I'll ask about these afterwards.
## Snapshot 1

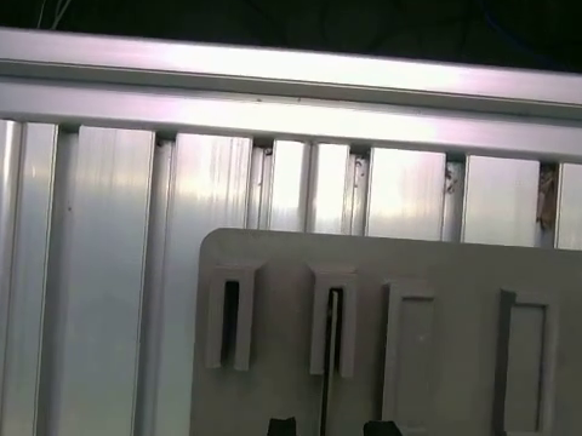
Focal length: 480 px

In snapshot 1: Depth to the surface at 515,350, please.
17.7 cm.
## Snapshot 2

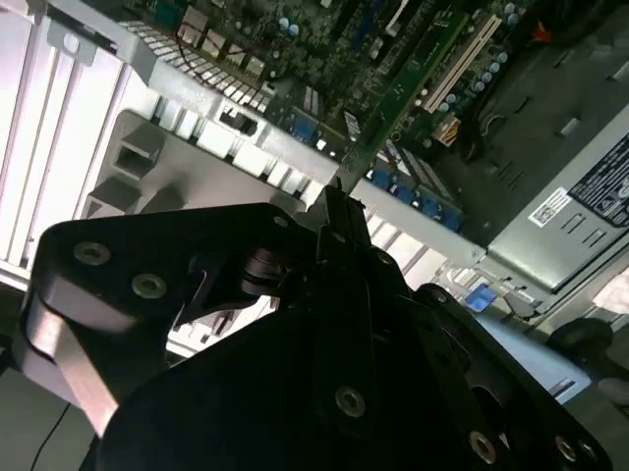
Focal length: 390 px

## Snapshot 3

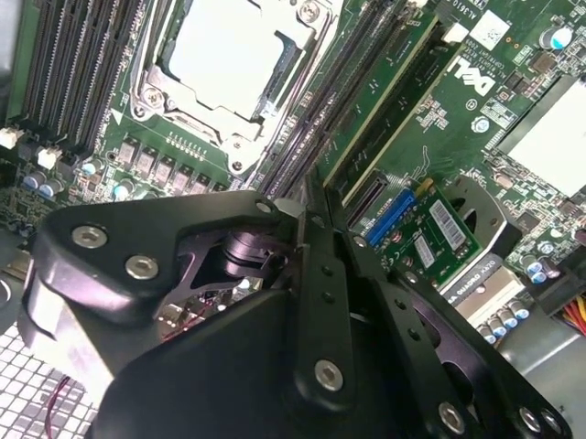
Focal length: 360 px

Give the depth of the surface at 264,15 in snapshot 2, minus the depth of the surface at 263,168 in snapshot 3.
12.2 cm.
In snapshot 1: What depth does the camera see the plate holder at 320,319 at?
16.8 cm.
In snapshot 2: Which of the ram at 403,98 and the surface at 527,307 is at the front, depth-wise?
The ram at 403,98.
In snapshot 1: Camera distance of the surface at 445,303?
18.6 cm.
